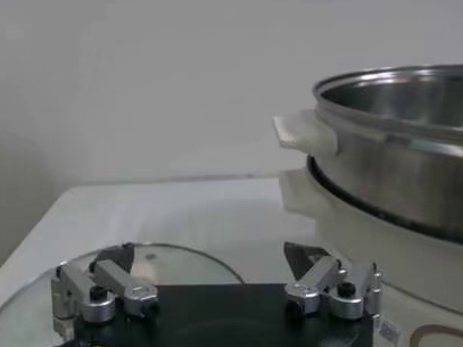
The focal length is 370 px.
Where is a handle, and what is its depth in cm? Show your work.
Location: (305, 133)
Endpoints: (280, 141), (332, 129)
Apparent size = sqrt((332 - 280)^2 + (141 - 129)^2) = 53 px
Real size: about 4.3 cm
Depth = focal length * real size / apparent size = 370 * 4.3 / 53 = 30.0 cm
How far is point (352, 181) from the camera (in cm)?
28.9
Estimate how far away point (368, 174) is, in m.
0.27
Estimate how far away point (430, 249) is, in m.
0.24
